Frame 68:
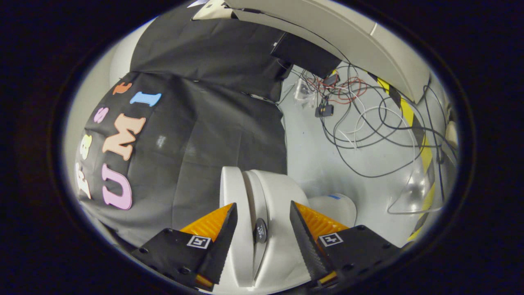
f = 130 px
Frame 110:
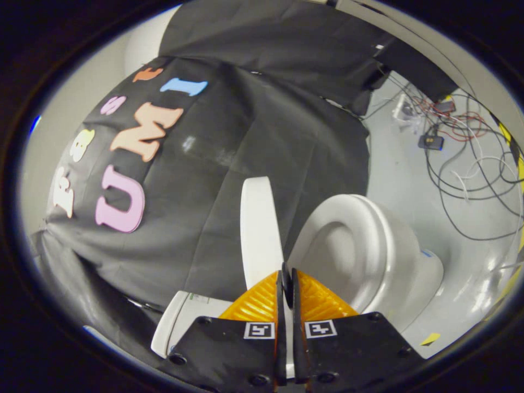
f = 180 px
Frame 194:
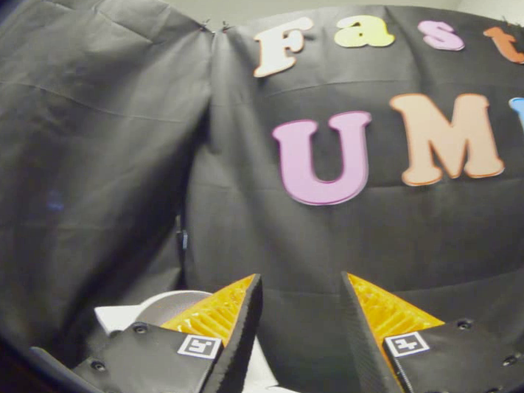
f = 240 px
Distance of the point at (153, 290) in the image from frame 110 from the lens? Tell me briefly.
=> Roughly 54.3 cm.
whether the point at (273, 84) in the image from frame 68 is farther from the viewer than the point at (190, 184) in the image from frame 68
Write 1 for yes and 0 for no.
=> 1
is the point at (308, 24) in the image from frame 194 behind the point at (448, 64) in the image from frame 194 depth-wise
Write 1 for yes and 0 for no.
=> 1
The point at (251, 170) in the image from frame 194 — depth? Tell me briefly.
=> Estimated at 77.3 cm.
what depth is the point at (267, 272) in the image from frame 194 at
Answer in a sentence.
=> I'd estimate 69.2 cm.
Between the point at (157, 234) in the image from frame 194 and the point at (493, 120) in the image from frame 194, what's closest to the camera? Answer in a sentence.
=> The point at (493, 120) in the image from frame 194 is the nearer one.
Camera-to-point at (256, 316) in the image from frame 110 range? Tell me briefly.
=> Roughly 7.7 cm.
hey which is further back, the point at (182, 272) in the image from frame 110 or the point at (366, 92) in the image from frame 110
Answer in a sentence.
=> The farther one is the point at (366, 92) in the image from frame 110.
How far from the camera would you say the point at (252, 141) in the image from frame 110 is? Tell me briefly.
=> Estimated at 78.7 cm.
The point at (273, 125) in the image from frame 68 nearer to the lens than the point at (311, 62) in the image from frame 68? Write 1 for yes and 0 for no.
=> 0
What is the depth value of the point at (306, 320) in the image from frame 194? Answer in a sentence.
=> It's roughly 61.7 cm from the lens.
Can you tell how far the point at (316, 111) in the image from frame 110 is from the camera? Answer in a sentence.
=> Its depth is about 89.8 cm.
